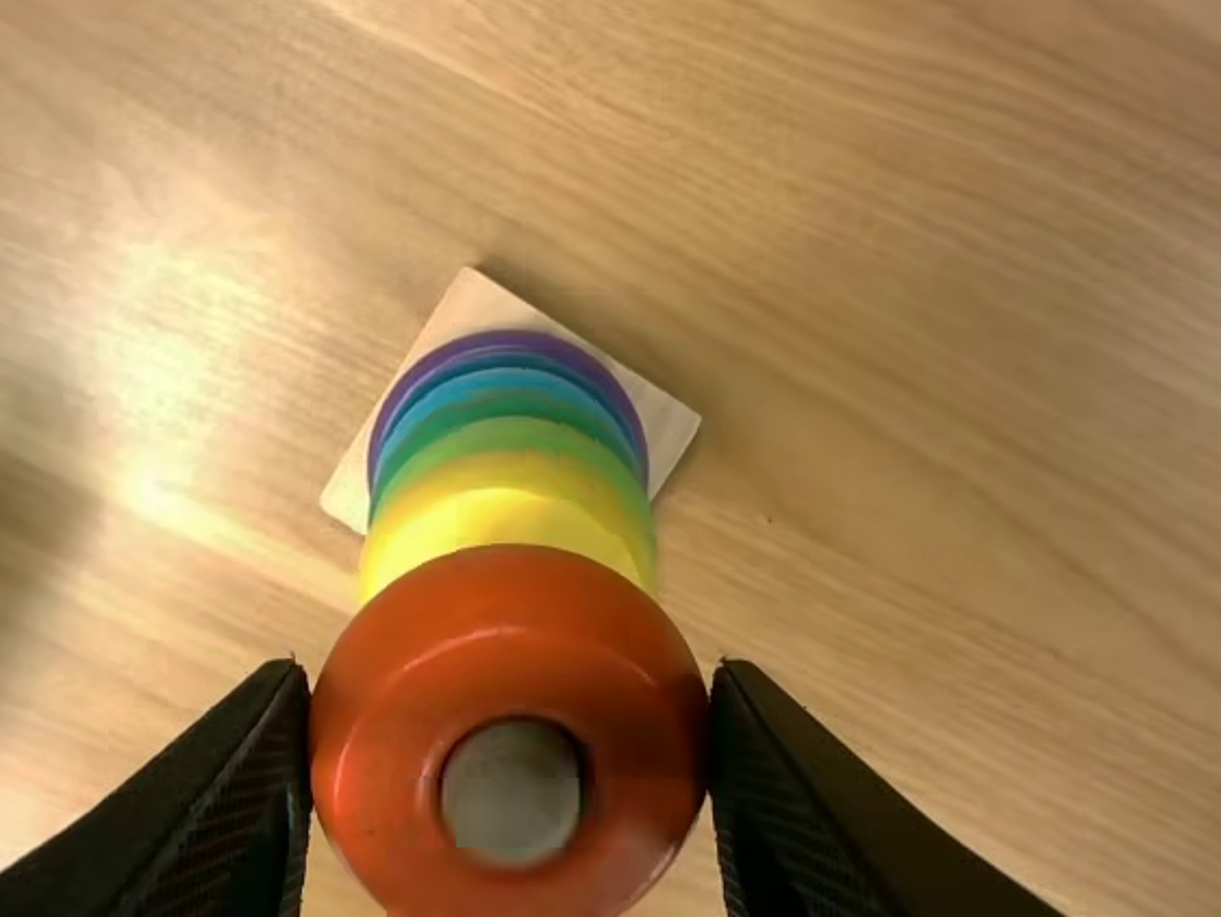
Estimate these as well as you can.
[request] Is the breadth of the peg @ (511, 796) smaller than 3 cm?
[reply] yep
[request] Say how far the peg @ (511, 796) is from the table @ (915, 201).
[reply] Just about 235 mm.
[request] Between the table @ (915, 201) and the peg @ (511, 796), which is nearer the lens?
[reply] That's the peg.
